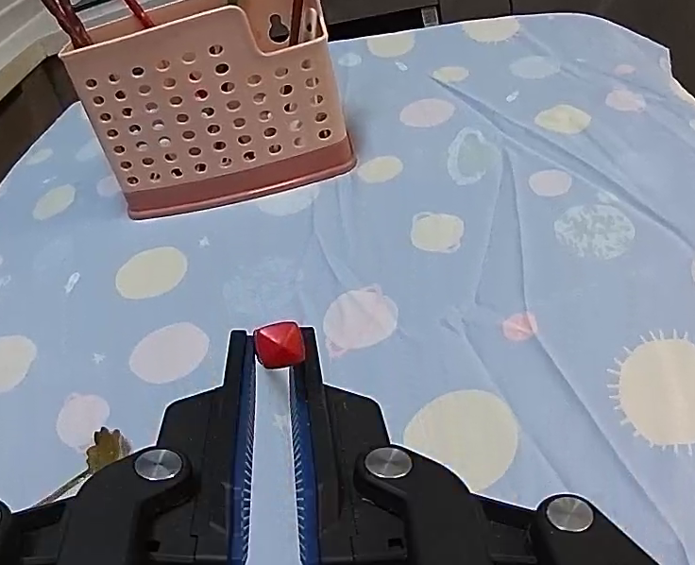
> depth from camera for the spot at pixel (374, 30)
87.6 centimeters
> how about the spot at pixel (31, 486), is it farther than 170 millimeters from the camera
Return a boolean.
True
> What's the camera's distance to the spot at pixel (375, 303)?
32.8 centimeters
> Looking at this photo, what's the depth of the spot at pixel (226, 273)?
37.2 centimeters
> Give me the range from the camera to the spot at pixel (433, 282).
33.1 centimeters
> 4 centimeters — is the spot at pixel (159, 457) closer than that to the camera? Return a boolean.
False
